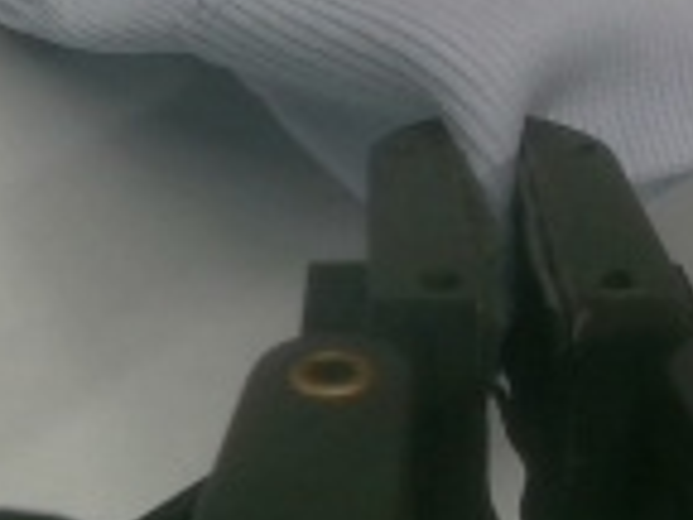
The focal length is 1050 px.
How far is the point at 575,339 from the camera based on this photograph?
78 millimetres

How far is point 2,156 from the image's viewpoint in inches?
6.57

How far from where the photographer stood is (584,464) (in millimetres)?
81

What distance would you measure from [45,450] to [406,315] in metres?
0.09

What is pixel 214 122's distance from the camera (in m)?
0.18

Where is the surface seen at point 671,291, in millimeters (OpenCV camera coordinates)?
(25, 2, 79)

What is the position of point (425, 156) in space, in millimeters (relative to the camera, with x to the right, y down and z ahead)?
(8, -10, 103)

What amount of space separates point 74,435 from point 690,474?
4.05 inches

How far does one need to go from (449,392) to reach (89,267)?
9.5 cm

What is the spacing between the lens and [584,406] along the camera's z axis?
3.11 inches

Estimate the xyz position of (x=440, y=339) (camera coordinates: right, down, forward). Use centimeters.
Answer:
(0.7, 0.6, 8.1)

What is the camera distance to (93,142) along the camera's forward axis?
17.2 cm

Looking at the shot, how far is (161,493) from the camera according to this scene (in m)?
0.15

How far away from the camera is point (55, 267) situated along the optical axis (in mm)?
161

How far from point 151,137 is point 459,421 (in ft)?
0.35

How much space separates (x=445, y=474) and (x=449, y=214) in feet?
0.07

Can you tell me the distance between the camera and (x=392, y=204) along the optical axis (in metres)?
0.09
